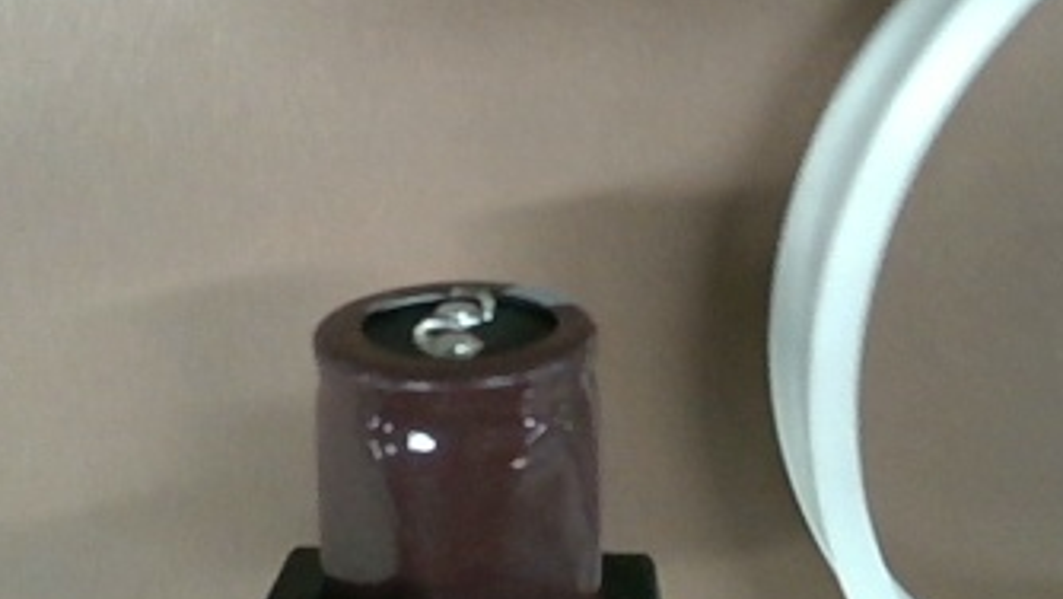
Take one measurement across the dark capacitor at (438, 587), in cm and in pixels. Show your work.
Physical size ≈ 2.9 cm
Edge pixels: (326, 590), (600, 584)
Size in pixels = √((600 - 326)² + (590 - 584)²) = 274 px
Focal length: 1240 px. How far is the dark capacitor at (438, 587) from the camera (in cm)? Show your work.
Depth = focal length · physical size / size in pixels = 1240 · 2.9 / 274 = 13.1 cm
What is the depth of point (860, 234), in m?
0.166
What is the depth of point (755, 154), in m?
0.189
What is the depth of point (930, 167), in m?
0.190
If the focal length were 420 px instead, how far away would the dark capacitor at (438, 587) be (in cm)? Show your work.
Depth = focal length · physical size / size in pixels = 420 · 2.9 / 274 = 4.4 cm
